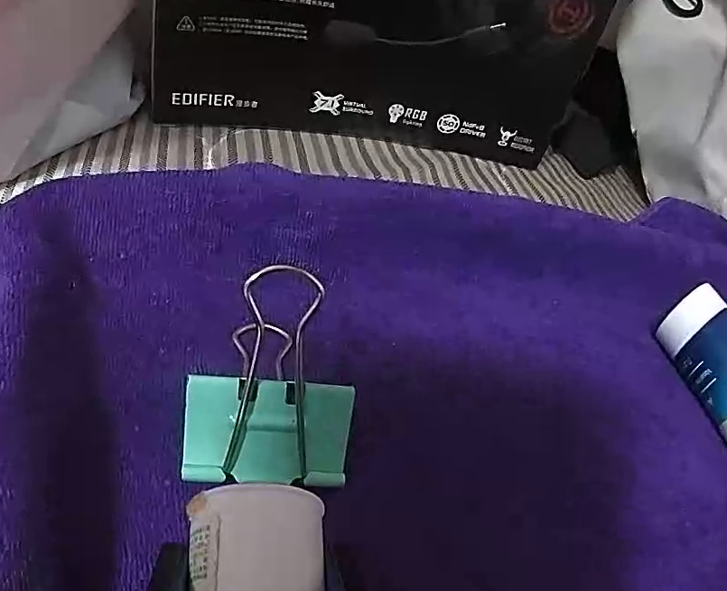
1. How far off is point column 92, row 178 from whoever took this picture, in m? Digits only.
0.151
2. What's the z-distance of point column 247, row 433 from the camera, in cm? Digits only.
12.8
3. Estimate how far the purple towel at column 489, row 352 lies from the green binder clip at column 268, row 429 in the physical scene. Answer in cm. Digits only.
8.9
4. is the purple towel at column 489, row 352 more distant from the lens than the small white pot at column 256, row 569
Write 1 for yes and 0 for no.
1
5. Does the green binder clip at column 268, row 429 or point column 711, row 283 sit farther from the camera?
point column 711, row 283
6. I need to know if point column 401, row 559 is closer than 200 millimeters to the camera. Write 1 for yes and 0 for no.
1
